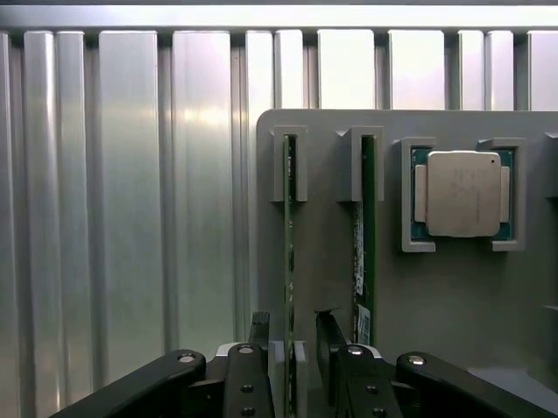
The distance from the camera to the ram located at (x=287, y=227) is 163 mm.
The camera sees the grey holder tray located at (x=436, y=306) at a depth of 185 mm.
The estimated distance from the grey holder tray located at (x=436, y=306) to the ram located at (x=287, y=227) is 95 mm.
Along the camera's viewing axis, the point at (x=474, y=349) is 187 mm out.
Going straight from the point at (x=293, y=192) to the point at (x=351, y=244) covers 46 mm.
The point at (x=293, y=192) sits 165 mm from the camera.
In camera coordinates, the point at (x=351, y=244) has a depth of 184 mm.
